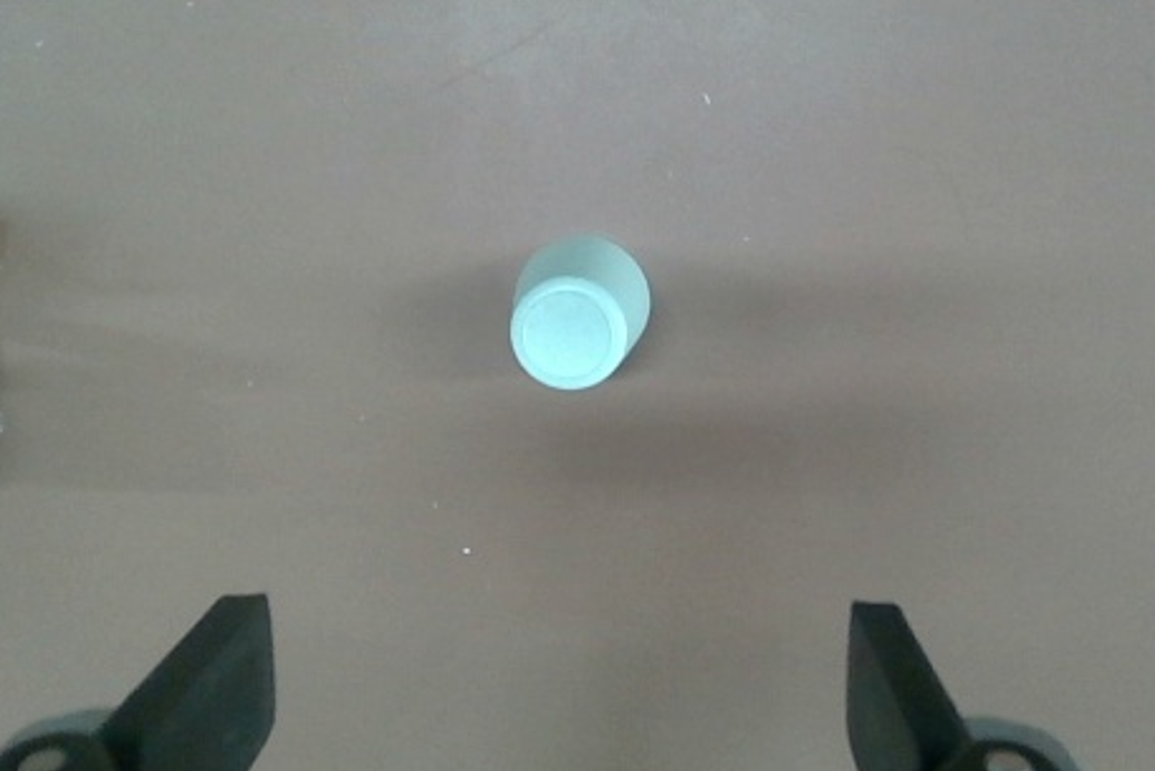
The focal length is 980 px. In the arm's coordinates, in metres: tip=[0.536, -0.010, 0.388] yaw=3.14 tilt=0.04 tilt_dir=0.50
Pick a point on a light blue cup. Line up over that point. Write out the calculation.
Light blue cup: at (582, 309)
Going straight down, the gripper lands at: (633, 293)
Gap right in the picture ≈ -0.023 m
Gap up in the picture ≈ -0.001 m
Picture right, in the arm's axes = (cos(yaw), sin(yaw)) = (cos(3.14), sin(3.14)) = (-1.000, 0.002)
Picture up, in the arm's axes = (-sin(yaw), cos(yaw)) = (-0.002, -1.000)
Move = gap right * picture right + gap up * picture up = -0.023 * (-1.000, 0.002) + (-0.001) * (-0.002, -1.000) = (0.023, 0.001) m
Target = tip + move = (0.536, -0.010) + (0.023, 0.001) = (0.559, -0.009) m
Length of the move = sqrt(0.023^2 + 0.001^2) = 0.023 m
Lined up already (within 0.02 m)? 0.023 >= 0.02, so no
